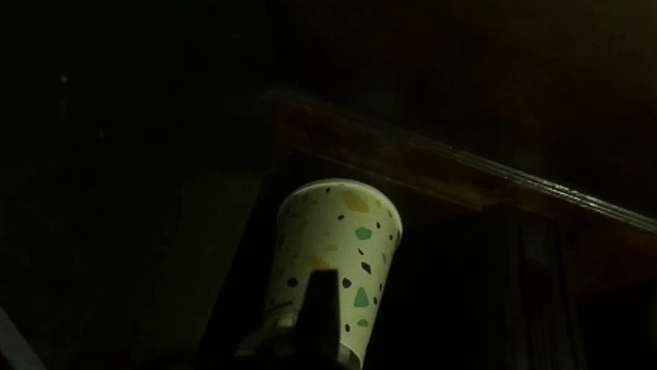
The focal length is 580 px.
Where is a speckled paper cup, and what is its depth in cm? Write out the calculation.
Position in the image: (363, 246)
Opposite edges: (274, 253), (385, 286)
Size in the image = sqrt((385 - 274)^2 + (286 - 253)^2) = 116 px
Actual size: about 7.0 cm
Distance from the camera = focal length * actual size / size in the image = 580 * 7.0 / 116 = 35.0 cm
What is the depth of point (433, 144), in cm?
36.1
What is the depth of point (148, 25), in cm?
18.4
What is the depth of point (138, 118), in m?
0.182
